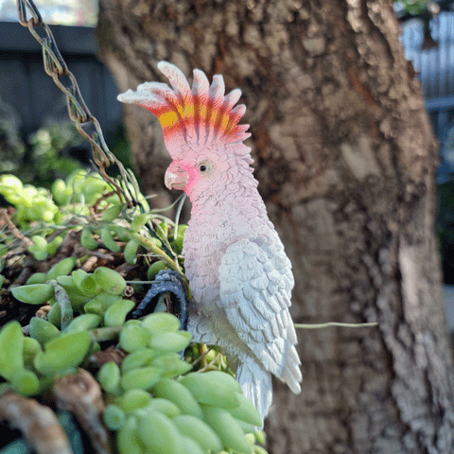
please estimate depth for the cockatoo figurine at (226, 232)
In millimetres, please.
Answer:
around 248 mm
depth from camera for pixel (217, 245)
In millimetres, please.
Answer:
around 246 mm
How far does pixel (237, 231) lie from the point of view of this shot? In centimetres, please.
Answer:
around 24.9 cm
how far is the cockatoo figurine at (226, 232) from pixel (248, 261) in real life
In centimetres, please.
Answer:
around 1.9 cm
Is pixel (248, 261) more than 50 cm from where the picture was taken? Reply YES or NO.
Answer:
NO
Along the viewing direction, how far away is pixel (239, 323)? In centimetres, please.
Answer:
around 24.0 cm
